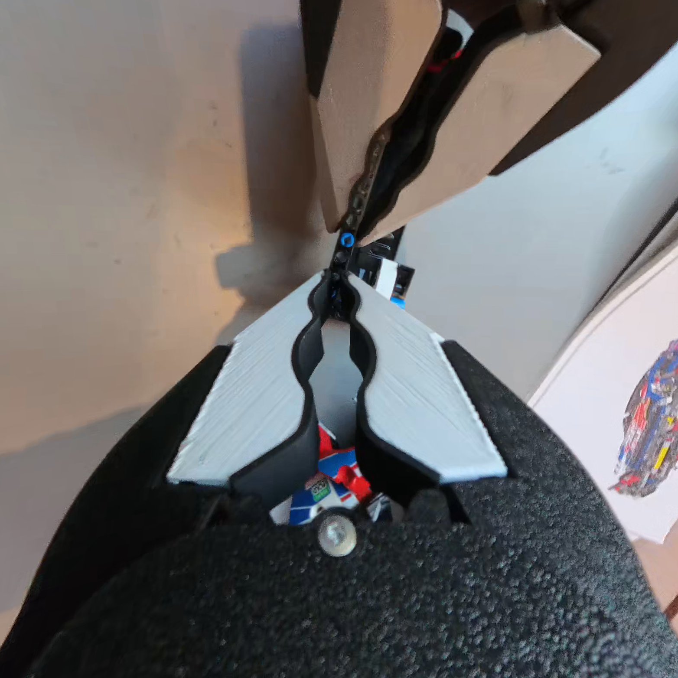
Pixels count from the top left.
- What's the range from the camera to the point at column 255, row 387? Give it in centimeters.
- ~8.3 centimeters.
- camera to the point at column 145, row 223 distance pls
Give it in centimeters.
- ~15.6 centimeters.
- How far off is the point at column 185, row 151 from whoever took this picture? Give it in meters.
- ~0.147 meters.
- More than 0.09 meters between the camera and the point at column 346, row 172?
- Yep.
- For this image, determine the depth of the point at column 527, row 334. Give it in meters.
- ~0.212 meters.
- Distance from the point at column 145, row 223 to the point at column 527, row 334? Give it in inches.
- ~8.5 inches.
